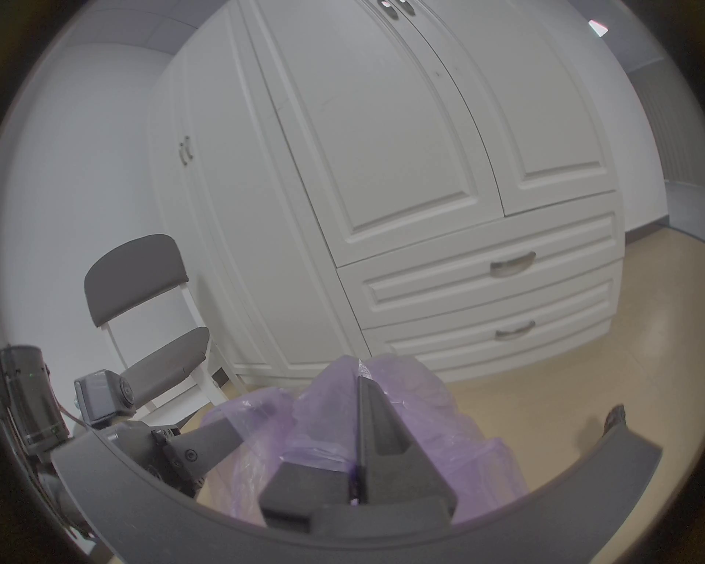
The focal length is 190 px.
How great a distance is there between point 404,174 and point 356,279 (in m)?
0.259

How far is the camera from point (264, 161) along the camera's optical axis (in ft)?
1.359

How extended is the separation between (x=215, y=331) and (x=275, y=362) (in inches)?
13.82

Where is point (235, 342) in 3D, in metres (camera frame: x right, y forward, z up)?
(-0.509, 0.729, -0.260)

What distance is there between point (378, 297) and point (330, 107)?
0.462 m

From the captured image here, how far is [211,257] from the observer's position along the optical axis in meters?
0.589

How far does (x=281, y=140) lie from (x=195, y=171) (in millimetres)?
387

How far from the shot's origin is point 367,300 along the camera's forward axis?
473 millimetres

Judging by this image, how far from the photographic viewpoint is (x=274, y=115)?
0.363 m

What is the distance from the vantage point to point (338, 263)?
0.458 m

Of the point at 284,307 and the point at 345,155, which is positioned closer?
the point at 345,155

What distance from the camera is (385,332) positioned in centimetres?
49.4

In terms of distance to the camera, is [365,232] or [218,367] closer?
[365,232]

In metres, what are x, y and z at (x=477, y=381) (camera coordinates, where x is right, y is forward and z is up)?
(0.374, 0.463, -0.293)

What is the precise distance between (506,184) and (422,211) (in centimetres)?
19.1

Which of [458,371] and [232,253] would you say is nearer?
[458,371]

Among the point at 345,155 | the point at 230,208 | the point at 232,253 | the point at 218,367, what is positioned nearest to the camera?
the point at 345,155

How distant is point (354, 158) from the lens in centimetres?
36.3

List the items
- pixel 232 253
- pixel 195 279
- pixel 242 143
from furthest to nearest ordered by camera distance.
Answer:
pixel 195 279 > pixel 232 253 > pixel 242 143

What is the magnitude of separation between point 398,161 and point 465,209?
0.553 ft

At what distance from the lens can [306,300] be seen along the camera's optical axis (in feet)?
1.729

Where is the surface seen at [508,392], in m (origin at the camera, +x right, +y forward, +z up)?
(0.426, 0.380, -0.298)

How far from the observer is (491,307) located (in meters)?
0.389
